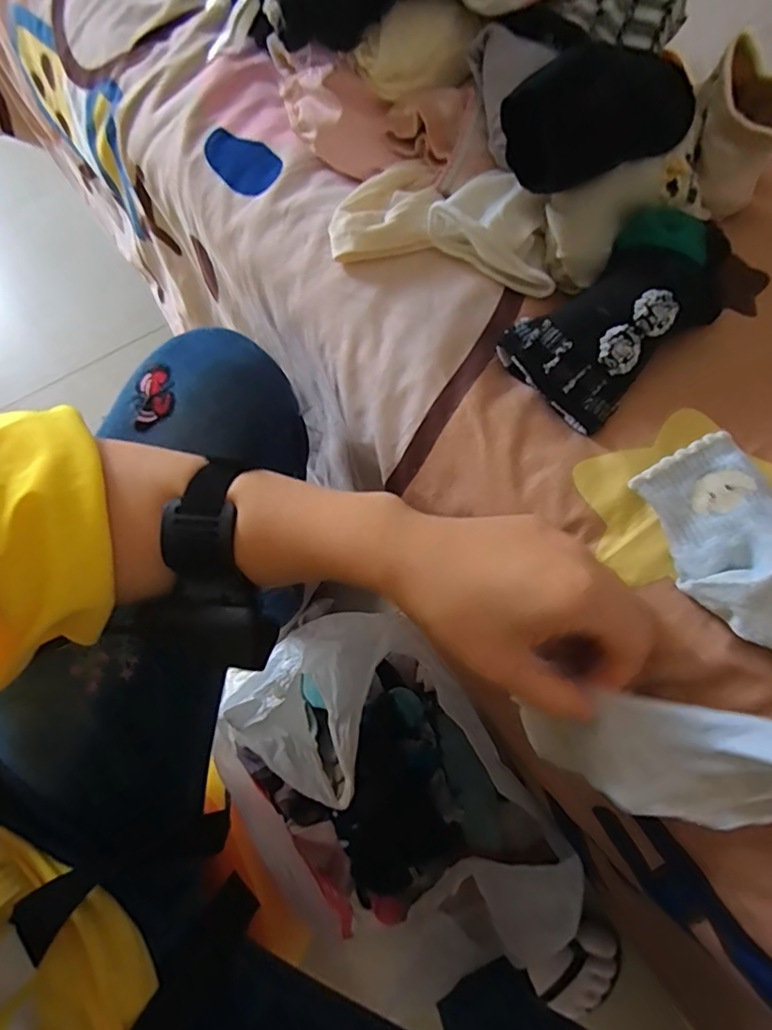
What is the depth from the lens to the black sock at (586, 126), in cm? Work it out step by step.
Opposite edges: (505, 158), (692, 87)
True span parallel to the image plane ≈ 10.5 cm
Span in pixels = √((692 − 505)² + (158 − 87)²) = 200 px
Focal length ≈ 550 px
Distance from the camera = focal length × true span ÷ span in pixels = 550 × 10.5 ÷ 200 = 28.9 cm
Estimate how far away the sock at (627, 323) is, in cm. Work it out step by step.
Opposite edges: (539, 394), (716, 226)
True span parallel to the image plane ≈ 13.6 cm
Span in pixels = √((716 − 539)² + (394 − 226)²) = 244 px
Distance from the camera = focal length × true span ÷ span in pixels = 550 × 13.6 ÷ 244 = 30.7 cm
